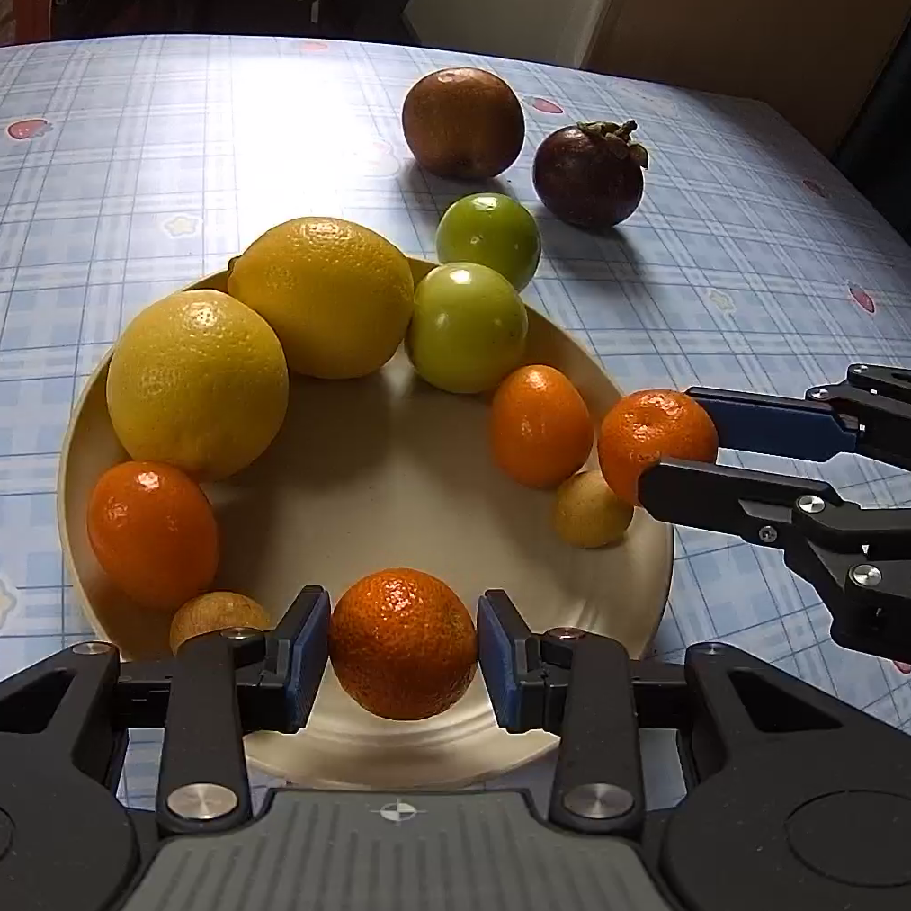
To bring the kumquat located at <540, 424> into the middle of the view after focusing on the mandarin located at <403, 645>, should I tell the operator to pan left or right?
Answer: right
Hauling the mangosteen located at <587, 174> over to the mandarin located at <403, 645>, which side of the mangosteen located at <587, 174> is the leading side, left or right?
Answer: left
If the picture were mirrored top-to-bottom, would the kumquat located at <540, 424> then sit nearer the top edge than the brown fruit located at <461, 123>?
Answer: yes
